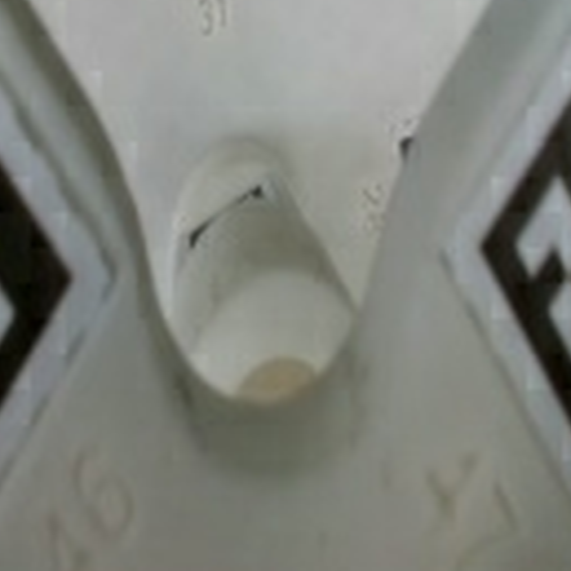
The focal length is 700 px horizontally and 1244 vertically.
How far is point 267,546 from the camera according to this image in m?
0.07

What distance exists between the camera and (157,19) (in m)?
0.20

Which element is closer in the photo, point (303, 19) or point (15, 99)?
point (15, 99)

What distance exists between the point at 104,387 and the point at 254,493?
0.052ft

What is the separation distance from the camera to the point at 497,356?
0.216ft

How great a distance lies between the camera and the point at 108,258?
5.9cm

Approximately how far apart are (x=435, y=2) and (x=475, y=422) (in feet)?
0.52

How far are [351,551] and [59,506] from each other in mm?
28

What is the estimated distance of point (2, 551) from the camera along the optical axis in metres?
0.06

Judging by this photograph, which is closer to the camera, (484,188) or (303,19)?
(484,188)

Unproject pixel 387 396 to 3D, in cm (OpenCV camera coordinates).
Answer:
(0.9, 0.6, 6.6)

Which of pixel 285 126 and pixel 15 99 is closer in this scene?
pixel 15 99

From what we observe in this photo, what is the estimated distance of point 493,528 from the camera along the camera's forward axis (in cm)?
7.0

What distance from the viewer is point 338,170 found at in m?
0.22

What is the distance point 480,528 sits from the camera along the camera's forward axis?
70 mm

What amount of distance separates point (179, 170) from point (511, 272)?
0.506ft

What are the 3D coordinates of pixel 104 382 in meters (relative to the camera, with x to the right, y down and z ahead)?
(-0.016, 0.005, 0.062)

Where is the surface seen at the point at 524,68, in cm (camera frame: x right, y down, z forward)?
(2.0, -1.0, 6.1)

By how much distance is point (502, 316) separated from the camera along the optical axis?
6.5cm

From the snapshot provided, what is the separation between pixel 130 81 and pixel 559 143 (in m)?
0.16
